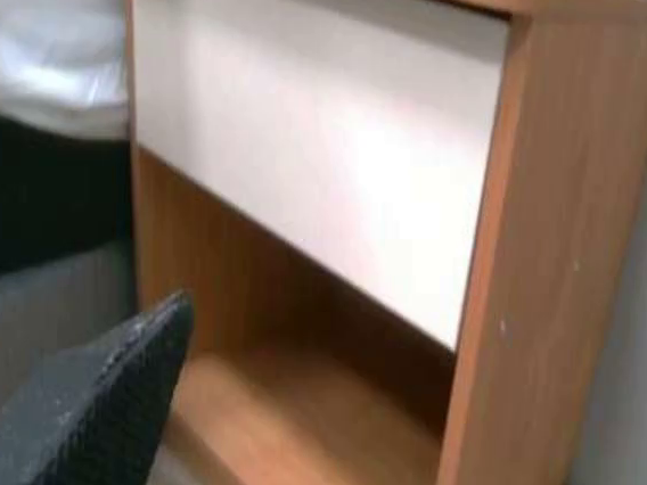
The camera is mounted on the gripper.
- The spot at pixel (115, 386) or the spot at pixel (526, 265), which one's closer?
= spot at pixel (115, 386)
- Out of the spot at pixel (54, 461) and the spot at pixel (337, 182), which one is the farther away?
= spot at pixel (337, 182)
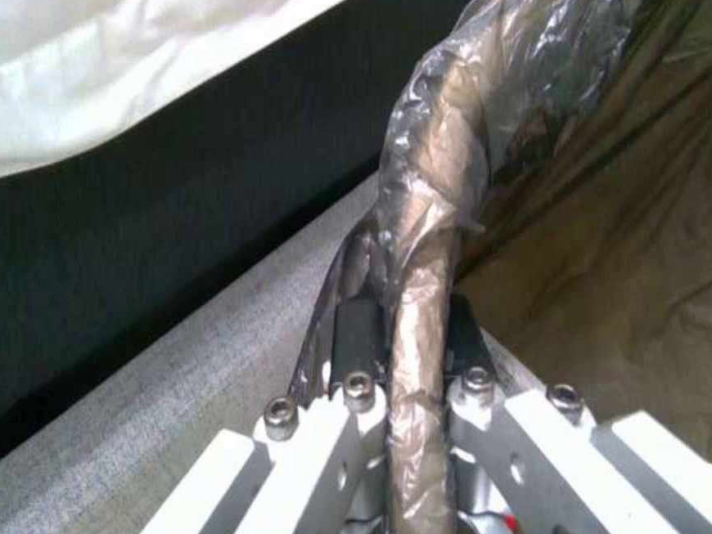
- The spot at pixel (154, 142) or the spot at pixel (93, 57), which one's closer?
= spot at pixel (93, 57)
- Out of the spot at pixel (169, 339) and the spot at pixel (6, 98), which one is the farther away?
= spot at pixel (169, 339)
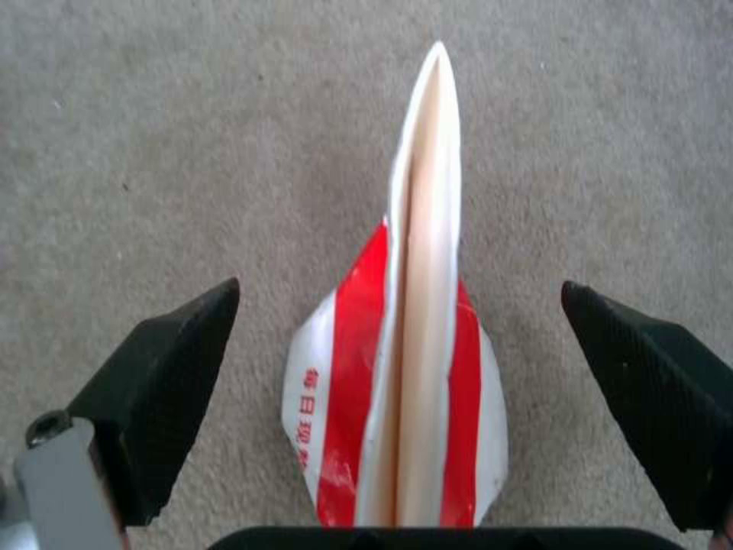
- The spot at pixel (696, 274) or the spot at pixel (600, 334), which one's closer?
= spot at pixel (600, 334)
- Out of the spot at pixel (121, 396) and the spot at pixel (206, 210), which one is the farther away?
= spot at pixel (206, 210)
